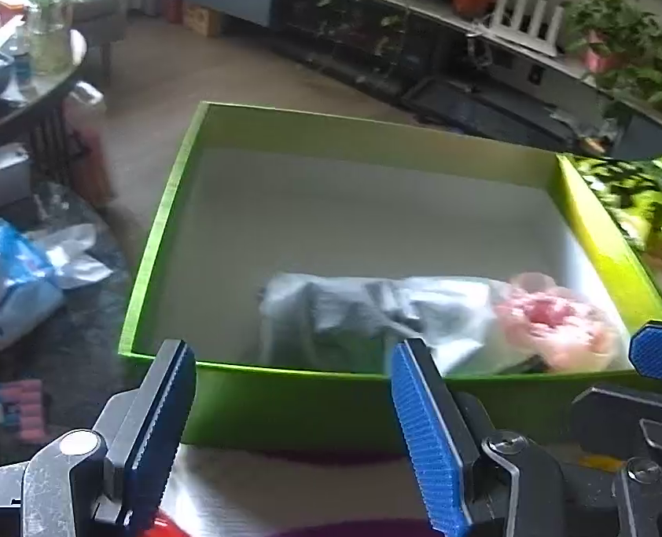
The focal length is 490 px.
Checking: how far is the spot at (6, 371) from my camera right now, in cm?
39.3
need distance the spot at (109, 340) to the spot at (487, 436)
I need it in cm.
45.8
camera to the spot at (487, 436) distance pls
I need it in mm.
83
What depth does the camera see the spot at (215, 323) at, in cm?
25.5
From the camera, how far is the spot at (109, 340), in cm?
46.0
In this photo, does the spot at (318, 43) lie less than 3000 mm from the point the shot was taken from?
yes
